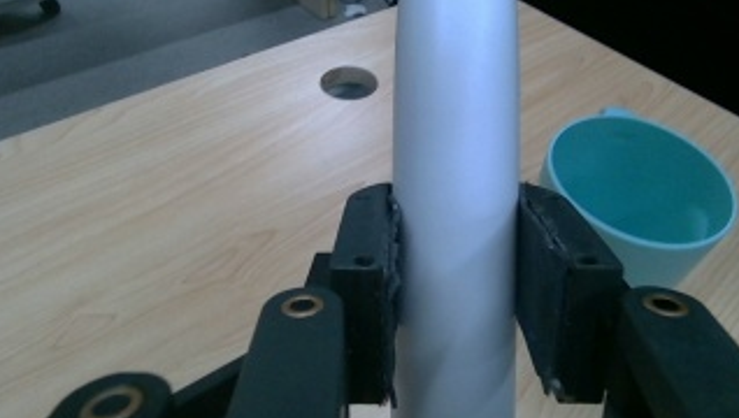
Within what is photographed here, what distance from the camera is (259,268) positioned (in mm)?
309

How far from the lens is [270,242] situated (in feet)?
1.054

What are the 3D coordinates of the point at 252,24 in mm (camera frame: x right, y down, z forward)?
(-373, -592, 1623)

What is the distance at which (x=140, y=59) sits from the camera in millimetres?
1472

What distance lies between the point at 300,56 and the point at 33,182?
23.0cm

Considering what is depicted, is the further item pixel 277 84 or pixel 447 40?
pixel 277 84

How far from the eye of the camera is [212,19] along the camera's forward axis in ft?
5.368

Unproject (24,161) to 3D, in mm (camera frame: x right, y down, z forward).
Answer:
(-240, -34, 364)

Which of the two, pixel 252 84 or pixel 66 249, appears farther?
pixel 252 84

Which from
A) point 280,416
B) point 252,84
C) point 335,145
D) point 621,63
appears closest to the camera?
point 280,416

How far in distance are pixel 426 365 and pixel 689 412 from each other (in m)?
0.047

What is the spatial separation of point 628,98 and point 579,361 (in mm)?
425

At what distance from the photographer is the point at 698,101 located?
0.431 metres

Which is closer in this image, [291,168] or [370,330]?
[370,330]

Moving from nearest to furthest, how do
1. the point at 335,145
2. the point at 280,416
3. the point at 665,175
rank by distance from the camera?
the point at 280,416, the point at 665,175, the point at 335,145

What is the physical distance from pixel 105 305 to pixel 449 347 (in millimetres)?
260

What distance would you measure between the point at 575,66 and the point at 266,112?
0.287m

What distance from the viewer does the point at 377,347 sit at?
7.5cm

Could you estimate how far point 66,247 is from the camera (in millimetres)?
317

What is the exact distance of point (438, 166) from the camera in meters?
0.086

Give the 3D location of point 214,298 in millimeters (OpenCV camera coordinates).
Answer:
(-88, 51, 294)

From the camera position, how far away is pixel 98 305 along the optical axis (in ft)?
0.954

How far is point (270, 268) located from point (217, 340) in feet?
0.170
